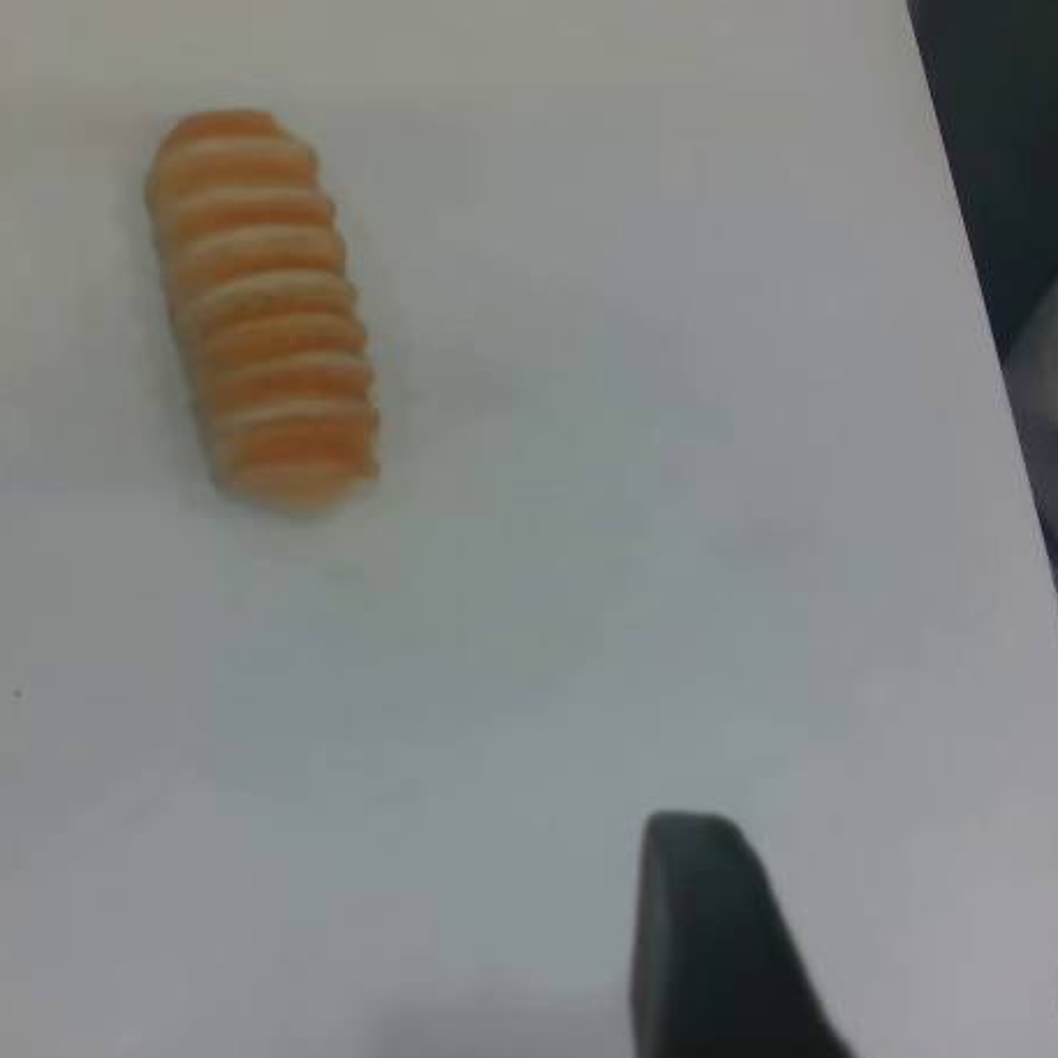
Q1. depth of the bread
A rough figure will do. Use a full sentence.
A1. Measured from the camera, the bread is 453 millimeters away.

Q2. Can I get the width of the bread? A rough figure will do. Use a full sentence.
A2. Edge to edge, the bread spans 64 millimeters.

Q3. How much length does the bread have? A rough figure will do. Use a full sentence.
A3. Judging from the image, the bread is about 147 millimeters long.

